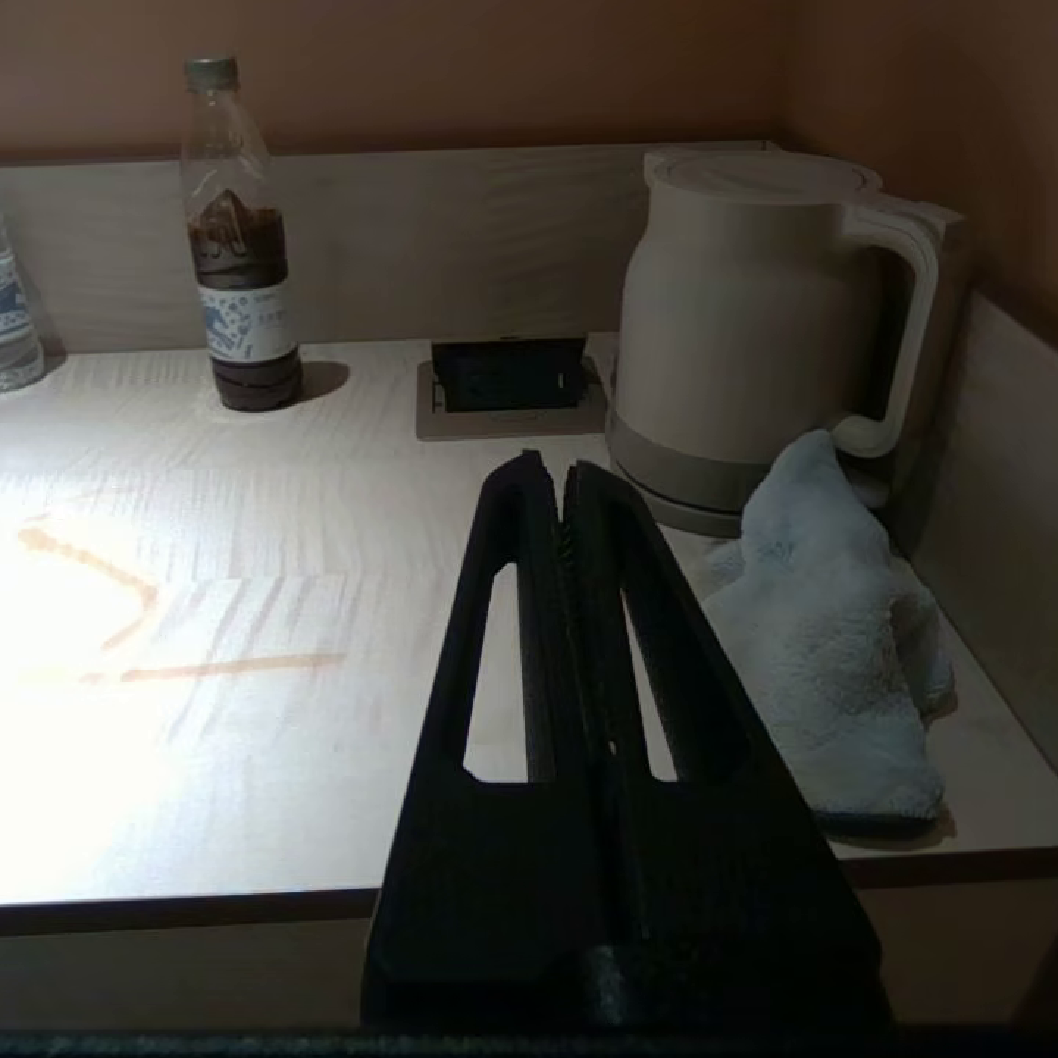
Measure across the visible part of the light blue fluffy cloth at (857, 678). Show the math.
True span ~ 16.4 cm
Edge pixels: (757, 490), (934, 821)
Span in the image = sqrt((934 - 757)**2 + (821 - 490)**2) = 375 px
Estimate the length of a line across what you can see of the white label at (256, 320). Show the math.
True span ~ 5.3 cm
Edge pixels: (206, 328), (285, 317)
Span in the image = sqrt((285 - 206)**2 + (328 - 317)**2) = 80 px
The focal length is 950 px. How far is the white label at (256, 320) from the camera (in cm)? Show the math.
Depth = focal length * true span / span in the image = 950 * 5.3 / 80 = 62.9 cm
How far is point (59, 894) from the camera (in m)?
0.354
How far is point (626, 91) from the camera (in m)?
0.682
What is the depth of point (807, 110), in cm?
65.5
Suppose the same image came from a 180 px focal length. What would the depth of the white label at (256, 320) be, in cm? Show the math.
Depth = focal length * true span / span in the image = 180 * 5.3 / 80 = 11.9 cm
